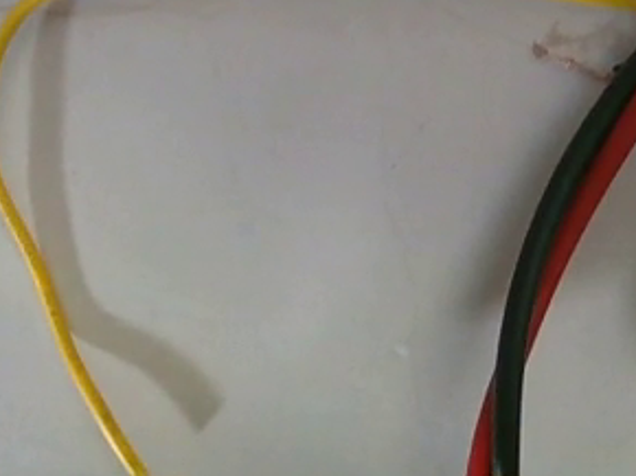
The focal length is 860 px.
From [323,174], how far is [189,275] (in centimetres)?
2.1

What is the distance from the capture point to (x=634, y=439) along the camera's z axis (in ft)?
0.367

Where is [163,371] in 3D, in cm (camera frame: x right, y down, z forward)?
(-2.0, 1.7, 11.0)

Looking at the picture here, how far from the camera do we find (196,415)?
0.111m

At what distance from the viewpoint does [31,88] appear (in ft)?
0.349

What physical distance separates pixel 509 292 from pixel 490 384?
0.012 meters

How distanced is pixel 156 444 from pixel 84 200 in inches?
1.27

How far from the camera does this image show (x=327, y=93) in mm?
107

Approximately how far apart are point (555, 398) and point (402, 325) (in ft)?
0.073

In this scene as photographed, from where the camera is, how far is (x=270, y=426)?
0.364ft

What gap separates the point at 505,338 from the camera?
0.350 feet

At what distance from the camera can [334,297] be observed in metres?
0.109

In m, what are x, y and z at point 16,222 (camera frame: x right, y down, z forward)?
(-0.038, -0.002, 0.108)

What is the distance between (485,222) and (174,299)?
40 mm

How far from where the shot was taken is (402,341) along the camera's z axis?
110 millimetres

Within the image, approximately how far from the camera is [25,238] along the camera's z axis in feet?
0.354

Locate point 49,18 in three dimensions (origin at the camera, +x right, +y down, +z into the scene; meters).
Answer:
(-0.033, -0.027, 0.106)

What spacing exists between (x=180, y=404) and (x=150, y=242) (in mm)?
21
